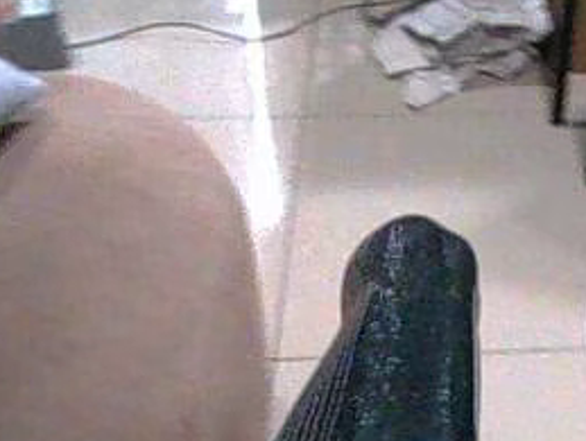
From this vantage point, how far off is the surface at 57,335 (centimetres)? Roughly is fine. Estimated at 61cm.
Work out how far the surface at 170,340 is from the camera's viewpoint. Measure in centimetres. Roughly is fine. 62cm from the camera.
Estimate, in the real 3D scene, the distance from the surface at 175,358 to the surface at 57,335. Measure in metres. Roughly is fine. Roughly 0.07m in a straight line.
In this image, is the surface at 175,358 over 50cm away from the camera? Yes.
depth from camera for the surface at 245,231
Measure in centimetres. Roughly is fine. The camera is 75cm from the surface at 245,231.
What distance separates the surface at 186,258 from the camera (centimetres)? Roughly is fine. Its depth is about 68cm.
